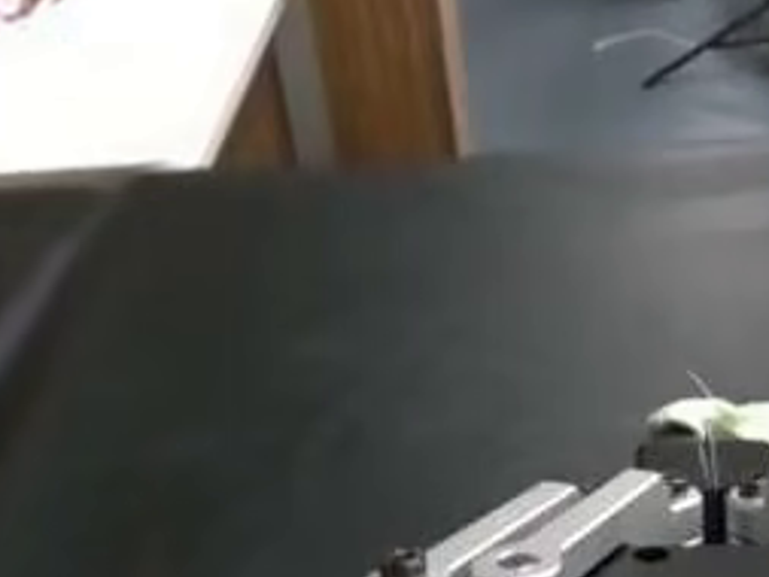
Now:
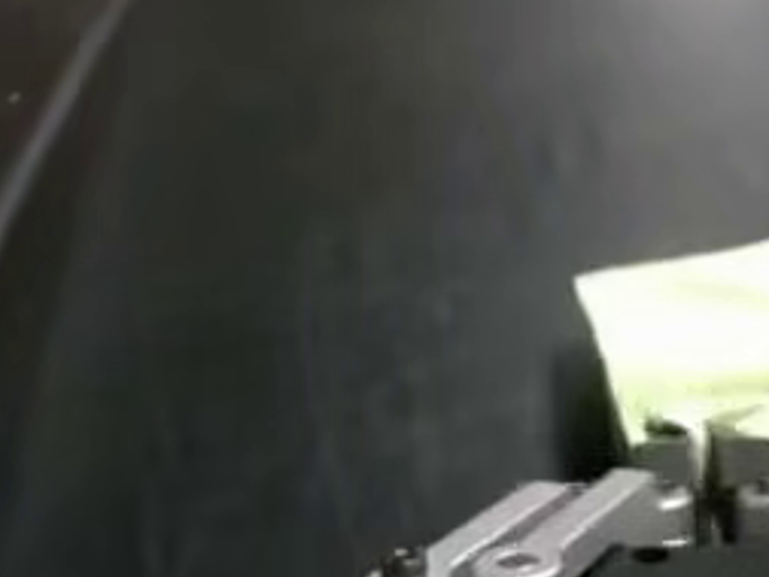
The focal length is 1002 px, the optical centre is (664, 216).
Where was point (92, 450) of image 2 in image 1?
out of view
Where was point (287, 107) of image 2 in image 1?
[239, 471]
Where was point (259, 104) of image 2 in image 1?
[204, 460]
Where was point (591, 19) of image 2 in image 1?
[637, 371]
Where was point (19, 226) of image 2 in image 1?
out of view
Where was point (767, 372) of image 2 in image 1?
out of view
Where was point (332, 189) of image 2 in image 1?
out of view
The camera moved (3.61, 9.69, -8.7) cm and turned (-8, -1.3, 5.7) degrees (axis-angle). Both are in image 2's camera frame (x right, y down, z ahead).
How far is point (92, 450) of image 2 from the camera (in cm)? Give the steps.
Match in image 1: out of view, so can't triangulate
Depth by eye ≈ 29.0 cm
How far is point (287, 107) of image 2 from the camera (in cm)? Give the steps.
Match in image 1: (239, 471)
Lens distortion: small
With the camera's turn undone = (239, 471) rotated by (8, 1.3, -5.7) degrees = (296, 363)
Parallax in y = 363 − 107 = 256 px
Pixels from centre = 363 − 216 = 147 px
Depth = (focal length × move down − pixels from centre × move ahead) ÷ parallax = (1002 × 9.69 − 147 × (-8.7)) ÷ 256 = (9709.38 − (-1278.9)) ÷ 256 = 10988.28 ÷ 256 = 42.9 cm
